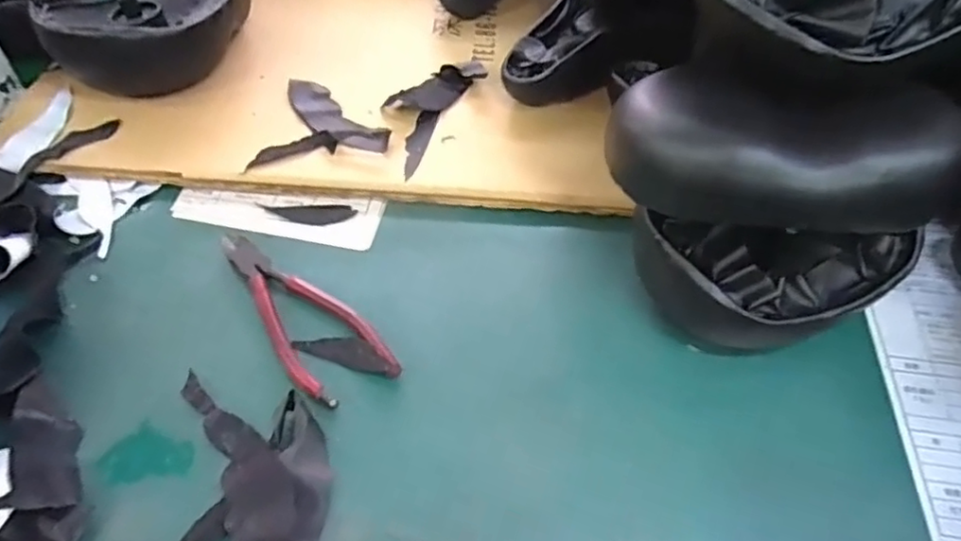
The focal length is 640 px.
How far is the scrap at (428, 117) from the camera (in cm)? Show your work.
Edges: (486, 69), (404, 179)
Physical size across the view ≈ 11.3 cm
Apparent size = sqrt((486 - 404)^2 + (179 - 69)^2) = 137 px
Distance = focal length * physical size / apparent size = 640 * 11.3 / 137 = 52.8 cm
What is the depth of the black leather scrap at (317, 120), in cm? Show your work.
Edges: (245, 167), (387, 147)
Physical size across the view ≈ 11.3 cm
Apparent size = sqrt((387 - 245)^2 + (167 - 147)^2) = 143 px
Distance = focal length * physical size / apparent size = 640 * 11.3 / 143 = 50.6 cm
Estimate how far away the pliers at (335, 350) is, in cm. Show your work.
Edges: (222, 244), (336, 400)
Physical size across the view ≈ 12.4 cm
Apparent size = sqrt((336 - 222)^2 + (400 - 244)^2) = 193 px
Distance = focal length * physical size / apparent size = 640 * 12.4 / 193 = 41.1 cm
